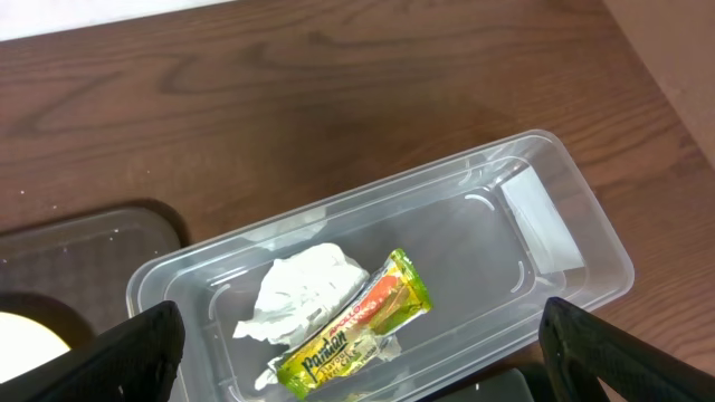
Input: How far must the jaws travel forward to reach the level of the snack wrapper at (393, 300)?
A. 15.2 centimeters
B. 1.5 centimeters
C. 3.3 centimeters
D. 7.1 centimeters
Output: A
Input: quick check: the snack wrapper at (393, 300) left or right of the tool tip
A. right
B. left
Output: A
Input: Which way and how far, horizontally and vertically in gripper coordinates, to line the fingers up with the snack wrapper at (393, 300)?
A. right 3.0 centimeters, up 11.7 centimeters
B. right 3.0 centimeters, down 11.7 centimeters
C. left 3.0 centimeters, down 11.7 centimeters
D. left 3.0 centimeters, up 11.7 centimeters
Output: B
